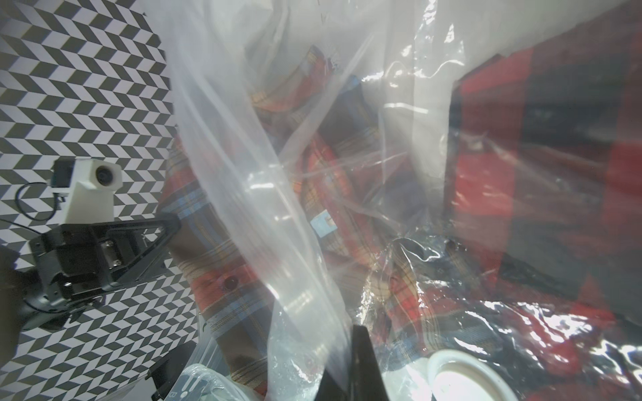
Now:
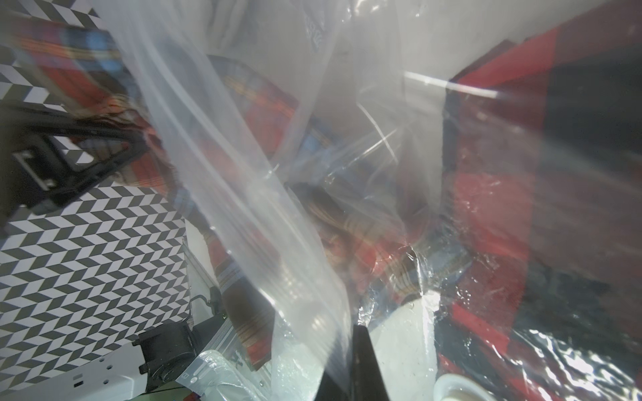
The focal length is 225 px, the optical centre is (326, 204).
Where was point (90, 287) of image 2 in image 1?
[107, 334]
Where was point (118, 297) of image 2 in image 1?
[132, 342]
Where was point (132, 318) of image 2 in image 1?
[143, 363]
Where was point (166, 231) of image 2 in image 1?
[180, 271]
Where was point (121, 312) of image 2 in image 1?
[133, 358]
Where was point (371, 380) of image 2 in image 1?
on the gripper
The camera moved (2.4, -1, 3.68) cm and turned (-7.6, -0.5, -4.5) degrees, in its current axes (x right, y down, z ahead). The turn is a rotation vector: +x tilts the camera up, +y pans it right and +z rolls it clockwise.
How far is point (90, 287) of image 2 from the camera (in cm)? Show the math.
Match in image 1: (107, 334)
Lens distortion: small, but non-square pixels can throw off triangulation
Depth ≈ 53.5 cm
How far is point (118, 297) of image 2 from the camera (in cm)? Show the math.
Match in image 1: (132, 342)
Lens distortion: small, but non-square pixels can throw off triangulation
Depth ≈ 59.1 cm
